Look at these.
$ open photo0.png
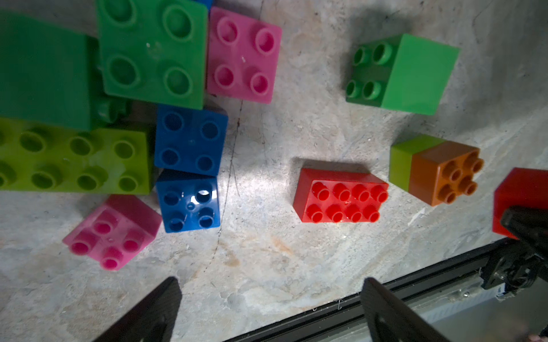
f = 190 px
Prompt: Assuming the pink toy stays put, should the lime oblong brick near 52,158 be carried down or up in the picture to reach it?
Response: down

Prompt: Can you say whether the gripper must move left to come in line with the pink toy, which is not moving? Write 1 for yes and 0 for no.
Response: 1

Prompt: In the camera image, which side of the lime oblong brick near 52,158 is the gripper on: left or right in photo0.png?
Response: right

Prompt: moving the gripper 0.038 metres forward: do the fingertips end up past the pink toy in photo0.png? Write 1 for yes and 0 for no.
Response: 1

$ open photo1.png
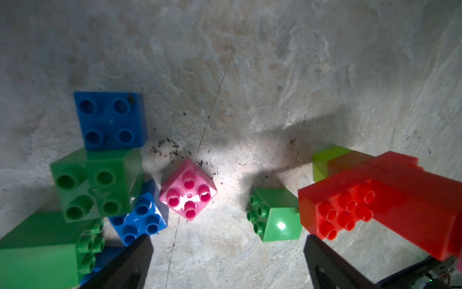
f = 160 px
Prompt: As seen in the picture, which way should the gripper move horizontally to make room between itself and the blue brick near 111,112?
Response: right

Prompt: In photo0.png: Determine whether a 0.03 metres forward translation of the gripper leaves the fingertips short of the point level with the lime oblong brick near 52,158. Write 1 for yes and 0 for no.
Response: 0

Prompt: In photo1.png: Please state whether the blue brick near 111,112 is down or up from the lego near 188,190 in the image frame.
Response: up

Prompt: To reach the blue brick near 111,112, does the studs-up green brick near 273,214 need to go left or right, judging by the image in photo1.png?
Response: left

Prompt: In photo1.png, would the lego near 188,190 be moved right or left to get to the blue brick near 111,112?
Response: left

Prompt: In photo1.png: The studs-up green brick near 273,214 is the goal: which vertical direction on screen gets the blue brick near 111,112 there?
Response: down

